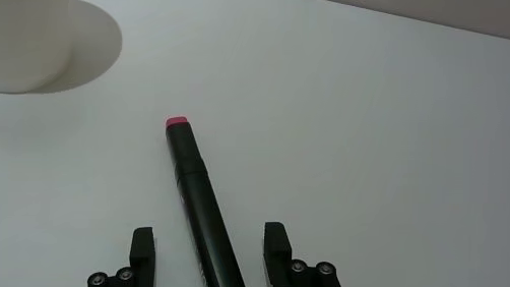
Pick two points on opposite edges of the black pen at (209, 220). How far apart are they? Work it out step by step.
True size ≈ 1.5 cm
Edge pixels: (190, 227), (221, 216)
Size in the image = √((221 − 190)² + (227 − 216)²) = 33 px
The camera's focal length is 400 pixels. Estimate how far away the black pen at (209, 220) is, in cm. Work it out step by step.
Depth = focal length × true size ÷ size in the image = 400 × 1.5 ÷ 33 = 18.2 cm
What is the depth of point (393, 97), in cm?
25.4
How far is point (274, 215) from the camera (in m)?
0.201
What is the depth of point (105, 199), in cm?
19.8
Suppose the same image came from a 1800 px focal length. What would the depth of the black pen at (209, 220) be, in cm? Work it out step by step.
Depth = focal length × true size ÷ size in the image = 1800 × 1.5 ÷ 33 = 81.8 cm
